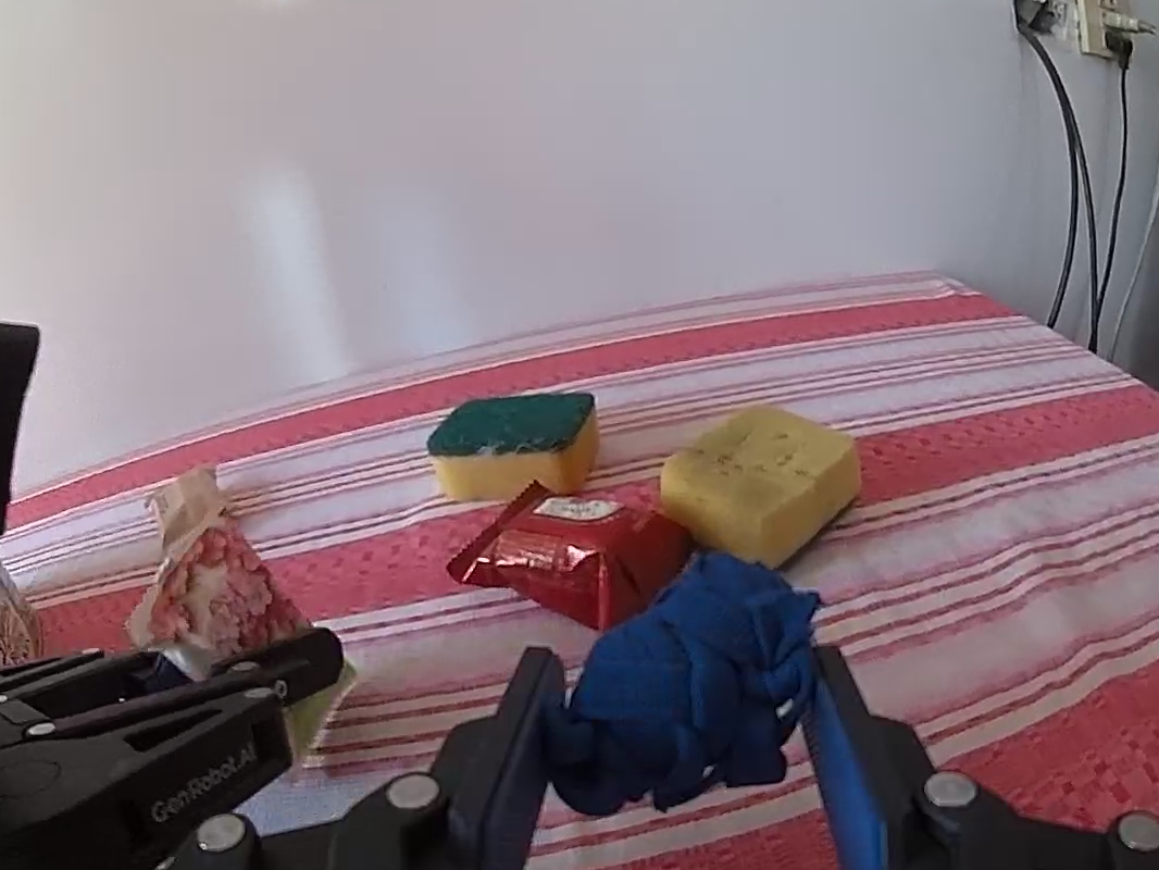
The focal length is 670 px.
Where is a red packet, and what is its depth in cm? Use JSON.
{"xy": [596, 559], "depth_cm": 20.6}
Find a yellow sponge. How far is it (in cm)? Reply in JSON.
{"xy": [759, 485], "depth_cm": 22.8}
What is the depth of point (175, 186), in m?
0.324
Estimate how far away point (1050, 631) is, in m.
0.196
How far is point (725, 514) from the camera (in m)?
0.223
